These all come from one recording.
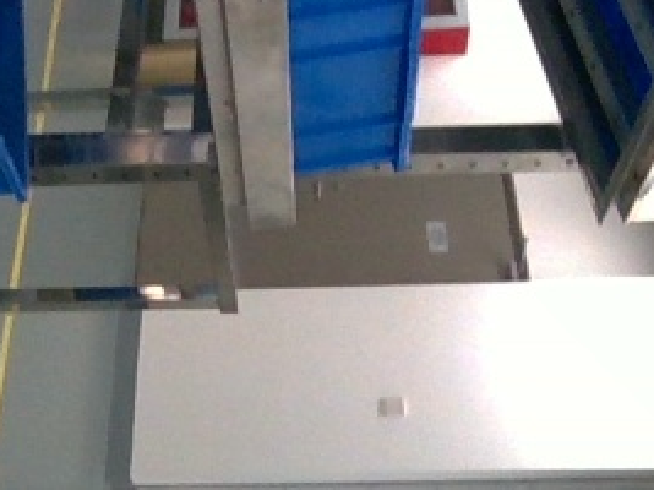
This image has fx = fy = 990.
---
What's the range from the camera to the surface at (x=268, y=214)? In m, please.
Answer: 1.45
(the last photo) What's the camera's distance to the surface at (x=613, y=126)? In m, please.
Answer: 1.53
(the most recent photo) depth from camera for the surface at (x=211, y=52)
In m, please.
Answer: 1.14
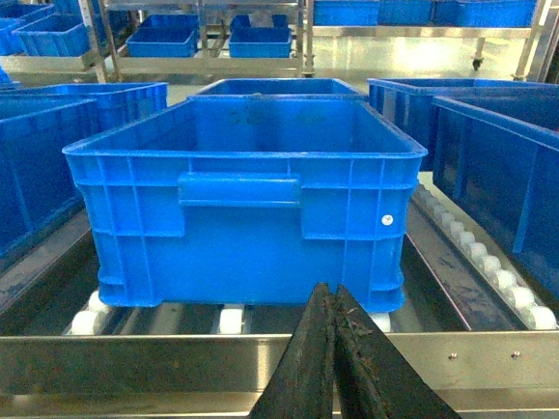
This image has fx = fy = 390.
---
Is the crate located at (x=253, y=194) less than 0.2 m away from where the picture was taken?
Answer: No
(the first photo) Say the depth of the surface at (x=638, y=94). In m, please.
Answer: 1.50
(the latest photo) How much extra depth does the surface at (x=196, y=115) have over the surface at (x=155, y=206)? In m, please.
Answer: 0.39
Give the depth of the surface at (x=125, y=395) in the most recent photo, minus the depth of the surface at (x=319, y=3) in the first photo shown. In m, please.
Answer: -0.84
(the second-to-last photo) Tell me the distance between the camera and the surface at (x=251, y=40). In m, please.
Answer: 1.18
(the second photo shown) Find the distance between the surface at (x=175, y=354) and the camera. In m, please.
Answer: 0.32
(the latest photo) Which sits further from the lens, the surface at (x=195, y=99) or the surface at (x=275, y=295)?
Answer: surface at (x=195, y=99)
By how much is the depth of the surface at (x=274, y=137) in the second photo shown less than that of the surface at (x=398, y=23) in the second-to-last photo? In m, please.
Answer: 0.46
